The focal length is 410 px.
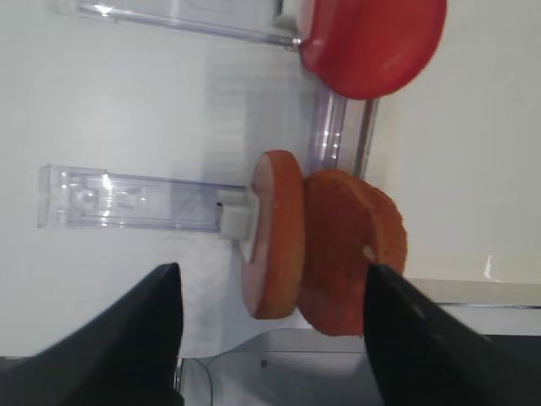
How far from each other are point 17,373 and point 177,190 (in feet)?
0.70

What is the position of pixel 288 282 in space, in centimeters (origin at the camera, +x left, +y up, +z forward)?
(-0.8, -4.7, 19.7)

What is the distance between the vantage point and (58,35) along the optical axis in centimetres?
24.9

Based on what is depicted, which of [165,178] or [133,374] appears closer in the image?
[133,374]

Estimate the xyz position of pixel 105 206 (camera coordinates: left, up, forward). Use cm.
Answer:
(10.8, -1.5, 27.1)

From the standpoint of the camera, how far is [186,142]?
0.898 ft

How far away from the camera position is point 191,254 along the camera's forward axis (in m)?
0.29

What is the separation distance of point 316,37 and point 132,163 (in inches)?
5.49

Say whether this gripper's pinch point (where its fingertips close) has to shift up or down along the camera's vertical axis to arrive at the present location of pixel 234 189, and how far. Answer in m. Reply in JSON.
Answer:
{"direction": "up", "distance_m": 0.024}

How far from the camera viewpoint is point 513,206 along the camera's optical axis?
325 millimetres

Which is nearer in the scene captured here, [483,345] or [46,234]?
[483,345]

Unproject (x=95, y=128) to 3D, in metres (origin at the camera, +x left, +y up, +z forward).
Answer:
(0.110, 0.035, 0.262)

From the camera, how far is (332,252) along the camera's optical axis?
0.22m

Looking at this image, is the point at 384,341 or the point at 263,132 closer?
the point at 384,341

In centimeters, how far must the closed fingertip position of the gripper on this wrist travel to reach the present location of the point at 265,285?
7.9

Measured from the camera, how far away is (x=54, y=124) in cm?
25.7

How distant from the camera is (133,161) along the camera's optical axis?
0.27 metres

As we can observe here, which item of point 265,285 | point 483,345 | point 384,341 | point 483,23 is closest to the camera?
point 483,345

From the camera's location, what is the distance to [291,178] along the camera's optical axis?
205mm

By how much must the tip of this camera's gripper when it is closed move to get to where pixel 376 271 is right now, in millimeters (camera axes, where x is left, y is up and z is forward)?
(-27, 5, -11)

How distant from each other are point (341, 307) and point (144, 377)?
0.14 m

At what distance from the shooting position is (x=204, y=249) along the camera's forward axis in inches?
11.37

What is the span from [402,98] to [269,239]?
0.16 metres

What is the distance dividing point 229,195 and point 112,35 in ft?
0.41

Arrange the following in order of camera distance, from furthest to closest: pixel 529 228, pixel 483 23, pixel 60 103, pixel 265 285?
pixel 529 228 → pixel 483 23 → pixel 60 103 → pixel 265 285

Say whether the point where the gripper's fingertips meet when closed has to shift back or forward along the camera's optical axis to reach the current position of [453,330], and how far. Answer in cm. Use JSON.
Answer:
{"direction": "back", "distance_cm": 3.9}

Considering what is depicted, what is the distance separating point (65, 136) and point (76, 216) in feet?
0.17
